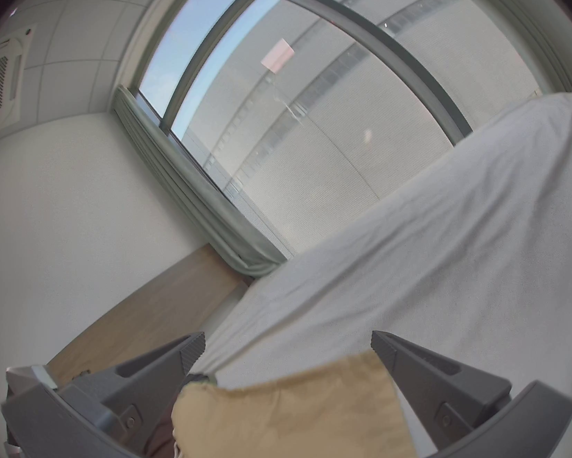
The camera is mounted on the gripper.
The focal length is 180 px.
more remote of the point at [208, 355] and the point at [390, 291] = the point at [208, 355]
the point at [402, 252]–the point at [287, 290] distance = 46.3 cm
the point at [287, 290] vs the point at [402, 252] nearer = the point at [402, 252]
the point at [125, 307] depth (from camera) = 69.4 cm
